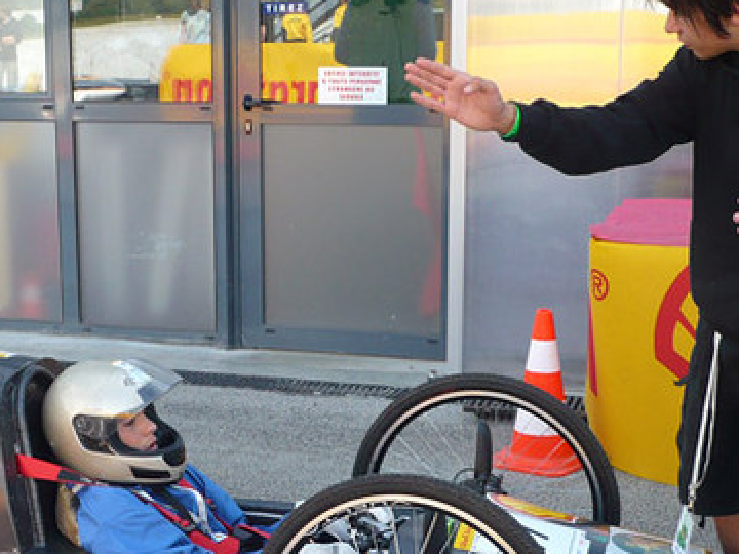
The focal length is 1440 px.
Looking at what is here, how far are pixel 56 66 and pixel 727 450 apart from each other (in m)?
5.04

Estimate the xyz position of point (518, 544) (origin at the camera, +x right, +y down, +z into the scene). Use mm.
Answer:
(310, 562, 3050)

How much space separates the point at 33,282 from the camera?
306 inches

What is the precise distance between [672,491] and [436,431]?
947 millimetres

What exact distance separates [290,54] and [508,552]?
14.8 feet

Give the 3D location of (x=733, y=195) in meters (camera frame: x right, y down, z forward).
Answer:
(0.77, -0.17, 3.18)

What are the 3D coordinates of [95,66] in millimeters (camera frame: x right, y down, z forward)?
(-1448, -1115, 7569)

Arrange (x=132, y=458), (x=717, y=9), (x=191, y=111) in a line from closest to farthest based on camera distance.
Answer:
1. (x=717, y=9)
2. (x=132, y=458)
3. (x=191, y=111)

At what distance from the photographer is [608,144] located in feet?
11.1

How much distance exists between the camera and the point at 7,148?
7.72 meters

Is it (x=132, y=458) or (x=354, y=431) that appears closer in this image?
(x=132, y=458)

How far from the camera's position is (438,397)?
156 inches

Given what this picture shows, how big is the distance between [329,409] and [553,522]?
2.85 meters

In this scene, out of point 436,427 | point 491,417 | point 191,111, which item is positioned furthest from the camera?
point 191,111

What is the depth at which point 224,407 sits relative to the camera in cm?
644

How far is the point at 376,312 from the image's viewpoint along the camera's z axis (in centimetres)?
729

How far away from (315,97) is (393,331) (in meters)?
1.23

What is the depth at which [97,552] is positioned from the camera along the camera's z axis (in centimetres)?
346

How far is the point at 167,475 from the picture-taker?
140 inches

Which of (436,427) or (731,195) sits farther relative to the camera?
(436,427)

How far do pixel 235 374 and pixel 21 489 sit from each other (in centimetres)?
349

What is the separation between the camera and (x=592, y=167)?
3.42 metres

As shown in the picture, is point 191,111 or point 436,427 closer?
point 436,427
